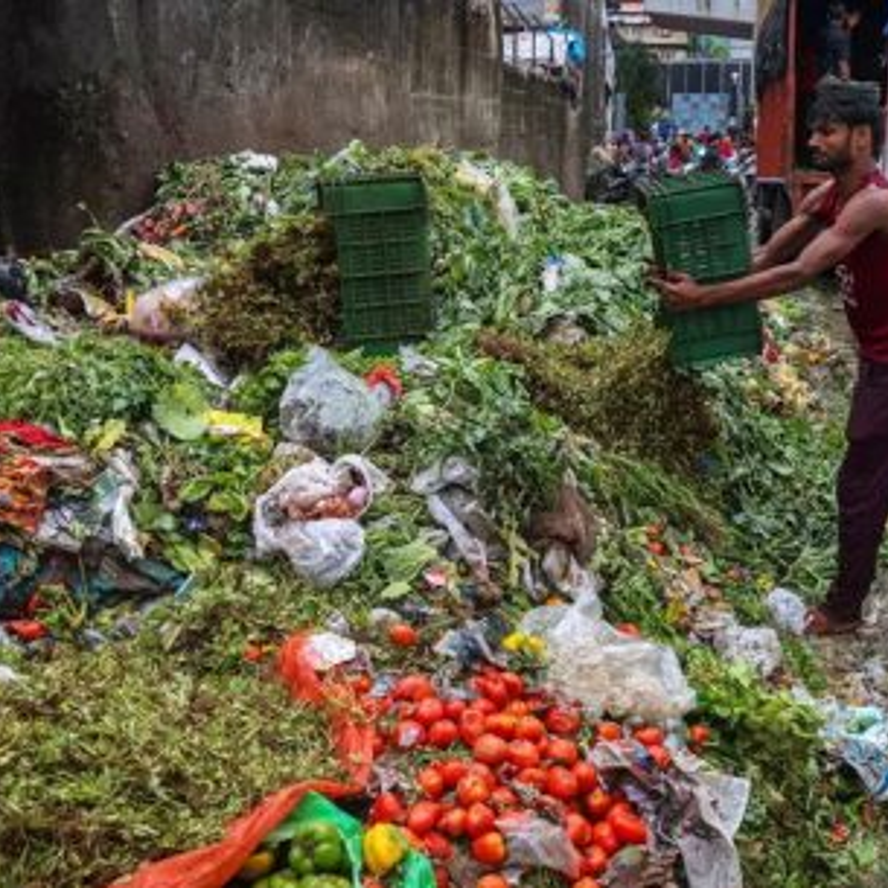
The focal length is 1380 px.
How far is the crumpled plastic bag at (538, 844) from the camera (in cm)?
335.7
